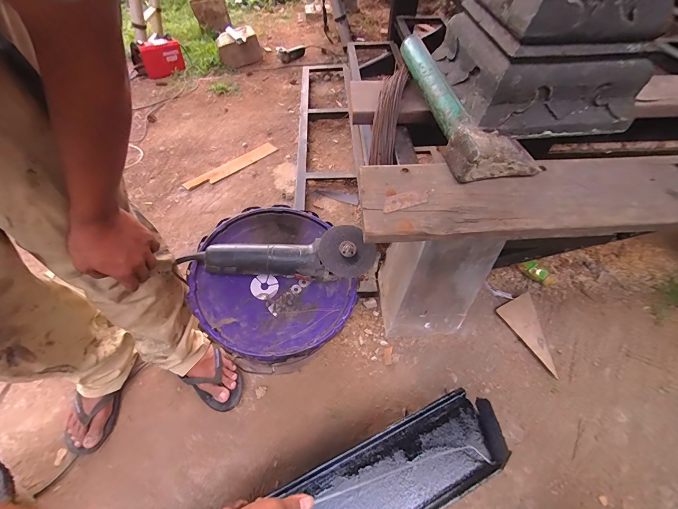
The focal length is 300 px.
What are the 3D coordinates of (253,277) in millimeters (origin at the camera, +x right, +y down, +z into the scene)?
(-157, 43, 550)

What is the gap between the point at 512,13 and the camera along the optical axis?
313 mm

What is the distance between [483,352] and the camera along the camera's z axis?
2.880 feet

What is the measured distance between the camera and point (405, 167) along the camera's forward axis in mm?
338

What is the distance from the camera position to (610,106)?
365 mm

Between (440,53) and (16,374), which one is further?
(16,374)

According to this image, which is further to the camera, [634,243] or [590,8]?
[634,243]

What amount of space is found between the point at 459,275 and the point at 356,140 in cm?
90.3

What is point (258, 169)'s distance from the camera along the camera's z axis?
4.421 feet

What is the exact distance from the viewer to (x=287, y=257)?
0.520m

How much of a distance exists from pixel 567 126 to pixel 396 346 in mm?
672

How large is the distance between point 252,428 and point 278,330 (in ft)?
1.273

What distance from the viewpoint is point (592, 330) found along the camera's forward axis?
96.2cm

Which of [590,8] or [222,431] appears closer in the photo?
[590,8]

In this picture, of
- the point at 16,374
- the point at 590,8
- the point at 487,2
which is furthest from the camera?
the point at 16,374

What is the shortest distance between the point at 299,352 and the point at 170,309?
14.20 inches

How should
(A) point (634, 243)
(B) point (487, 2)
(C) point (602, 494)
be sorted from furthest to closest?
(A) point (634, 243), (C) point (602, 494), (B) point (487, 2)

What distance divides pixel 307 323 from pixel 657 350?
114.3 centimetres

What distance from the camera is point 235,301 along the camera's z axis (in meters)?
0.527

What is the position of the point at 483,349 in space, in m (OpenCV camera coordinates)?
(0.429, 0.280, 0.884)

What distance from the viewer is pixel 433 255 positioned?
2.019 ft

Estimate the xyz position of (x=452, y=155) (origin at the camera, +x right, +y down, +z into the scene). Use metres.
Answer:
(0.124, -0.108, 0.326)

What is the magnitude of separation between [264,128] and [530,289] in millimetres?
1419
